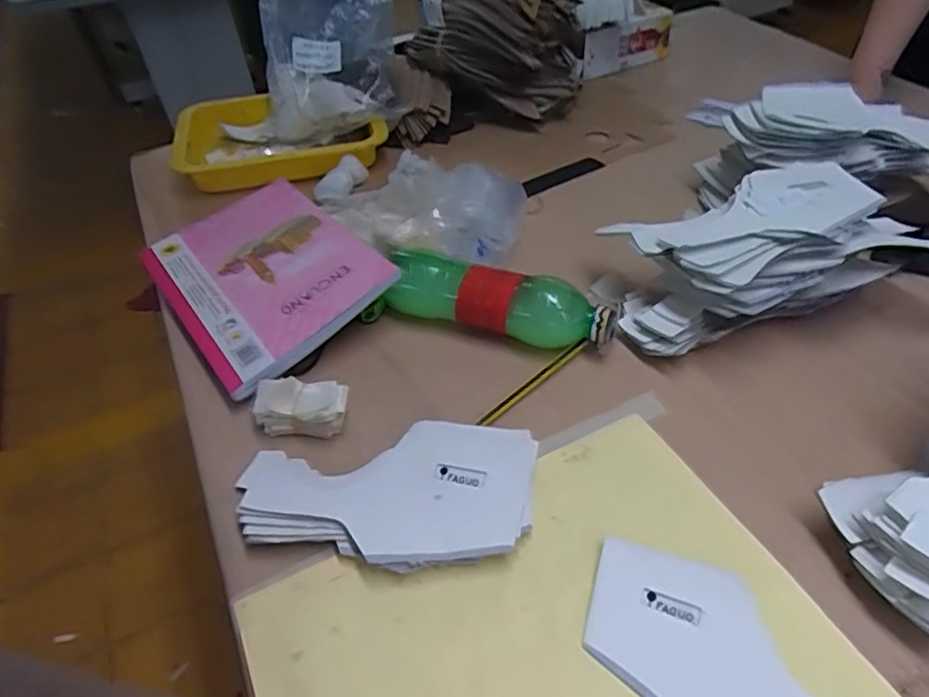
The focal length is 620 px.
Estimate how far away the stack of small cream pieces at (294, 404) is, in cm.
48.3
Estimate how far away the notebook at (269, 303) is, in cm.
59.2
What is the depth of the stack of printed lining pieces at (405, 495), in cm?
42.6
